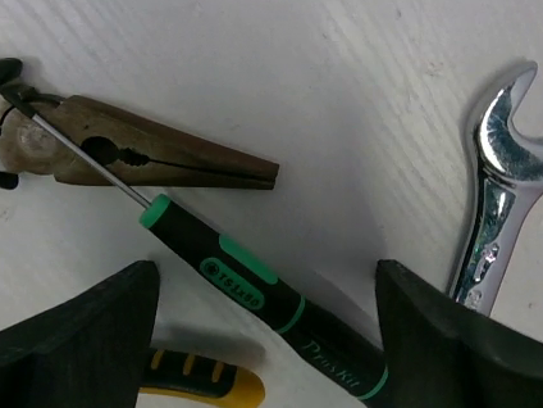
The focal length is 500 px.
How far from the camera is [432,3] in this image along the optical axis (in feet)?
0.41

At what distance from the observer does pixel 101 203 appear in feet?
0.47

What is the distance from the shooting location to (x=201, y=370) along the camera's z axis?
5.89 inches

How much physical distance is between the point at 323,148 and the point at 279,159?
0.01 meters

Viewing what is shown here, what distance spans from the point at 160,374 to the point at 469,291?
0.10m

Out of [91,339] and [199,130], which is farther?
[199,130]

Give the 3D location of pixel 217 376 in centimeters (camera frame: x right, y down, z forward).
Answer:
(-1.6, 5.2, 14.9)

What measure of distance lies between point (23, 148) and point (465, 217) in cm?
12.2

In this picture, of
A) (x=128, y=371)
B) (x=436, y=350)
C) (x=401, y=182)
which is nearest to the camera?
(x=436, y=350)

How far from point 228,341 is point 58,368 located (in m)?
0.08

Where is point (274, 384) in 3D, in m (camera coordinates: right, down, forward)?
(0.001, 0.060, 0.165)

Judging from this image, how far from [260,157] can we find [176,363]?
2.64 inches

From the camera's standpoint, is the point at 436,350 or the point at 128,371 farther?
the point at 128,371

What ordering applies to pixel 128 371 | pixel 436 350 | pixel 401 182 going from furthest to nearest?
1. pixel 401 182
2. pixel 128 371
3. pixel 436 350

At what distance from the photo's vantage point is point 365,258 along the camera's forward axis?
0.15 meters

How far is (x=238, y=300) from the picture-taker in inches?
5.43

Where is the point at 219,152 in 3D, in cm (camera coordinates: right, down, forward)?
(-1.3, -1.3, 13.1)

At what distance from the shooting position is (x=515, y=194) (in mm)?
141

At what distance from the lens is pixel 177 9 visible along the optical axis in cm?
12.5

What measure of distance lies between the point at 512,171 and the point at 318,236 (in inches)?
2.27

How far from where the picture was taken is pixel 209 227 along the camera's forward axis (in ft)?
0.45

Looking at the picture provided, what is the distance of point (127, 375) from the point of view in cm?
11.9
